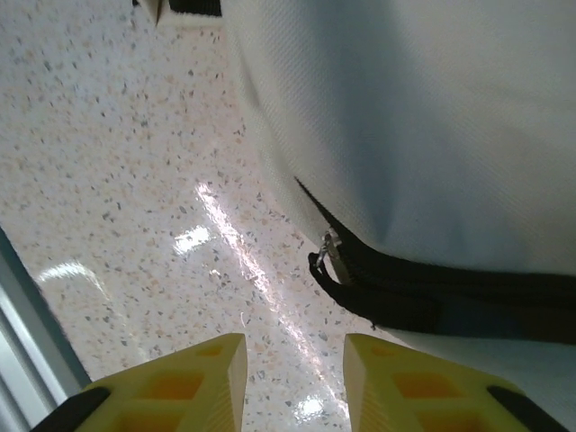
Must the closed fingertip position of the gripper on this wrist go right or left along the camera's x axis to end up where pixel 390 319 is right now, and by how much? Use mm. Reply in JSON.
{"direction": "right", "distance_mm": 29}

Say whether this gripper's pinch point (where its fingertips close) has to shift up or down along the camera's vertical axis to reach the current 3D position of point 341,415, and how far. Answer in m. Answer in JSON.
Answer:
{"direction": "down", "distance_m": 0.057}

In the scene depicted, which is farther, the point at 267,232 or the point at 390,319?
the point at 267,232

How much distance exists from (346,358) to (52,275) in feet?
0.624

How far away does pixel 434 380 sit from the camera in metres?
0.069

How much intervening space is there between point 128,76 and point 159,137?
3.5 centimetres

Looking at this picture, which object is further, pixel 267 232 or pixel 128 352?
pixel 128 352

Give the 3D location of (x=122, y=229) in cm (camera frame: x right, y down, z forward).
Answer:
(-8.8, 0.5, 18.6)

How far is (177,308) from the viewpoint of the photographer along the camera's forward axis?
0.182 metres

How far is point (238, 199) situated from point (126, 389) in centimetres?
11.0

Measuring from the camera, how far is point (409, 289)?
0.344 feet

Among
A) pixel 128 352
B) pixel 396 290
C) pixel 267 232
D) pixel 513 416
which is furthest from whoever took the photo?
pixel 128 352

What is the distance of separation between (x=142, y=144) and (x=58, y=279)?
0.319 ft

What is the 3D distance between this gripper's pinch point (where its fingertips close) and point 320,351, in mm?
75

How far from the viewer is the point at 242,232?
0.548ft

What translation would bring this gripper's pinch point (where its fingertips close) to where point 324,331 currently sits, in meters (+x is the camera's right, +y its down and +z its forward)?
(0.015, 0.017, 0.068)

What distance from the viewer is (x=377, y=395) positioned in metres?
0.061

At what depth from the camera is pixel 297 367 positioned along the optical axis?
0.167m

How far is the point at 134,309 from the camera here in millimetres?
189

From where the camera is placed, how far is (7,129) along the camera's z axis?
0.658ft

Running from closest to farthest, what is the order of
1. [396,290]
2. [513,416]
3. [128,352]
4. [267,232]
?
[513,416], [396,290], [267,232], [128,352]

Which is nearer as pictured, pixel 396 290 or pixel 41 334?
pixel 396 290

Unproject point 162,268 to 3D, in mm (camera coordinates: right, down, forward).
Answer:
(-65, 25, 182)

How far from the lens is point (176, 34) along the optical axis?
0.166 m

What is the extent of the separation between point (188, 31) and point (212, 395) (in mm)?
161

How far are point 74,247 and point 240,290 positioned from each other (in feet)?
0.335

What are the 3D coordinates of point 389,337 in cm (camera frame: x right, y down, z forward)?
(4.3, 5.1, 15.3)
